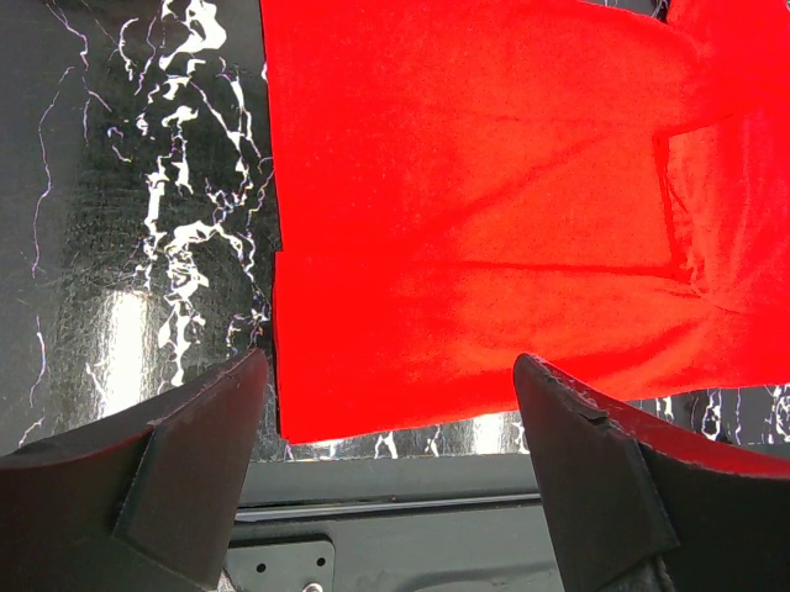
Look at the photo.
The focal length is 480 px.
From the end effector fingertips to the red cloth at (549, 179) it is 31.1 cm.
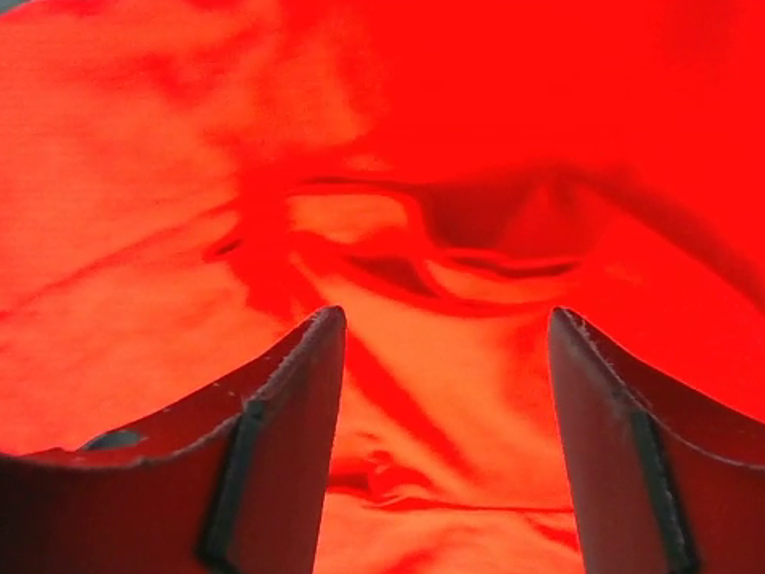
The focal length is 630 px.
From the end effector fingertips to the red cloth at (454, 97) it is 9.1 cm.
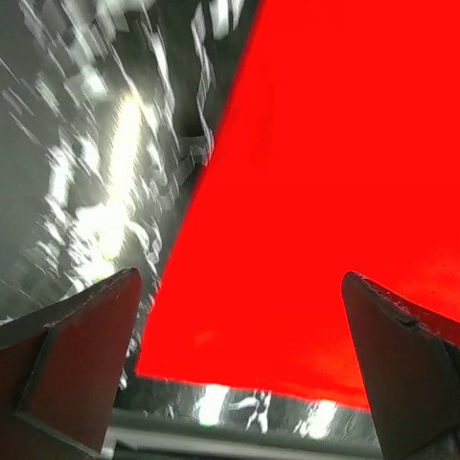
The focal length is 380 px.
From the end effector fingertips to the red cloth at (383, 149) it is 13.5 cm.
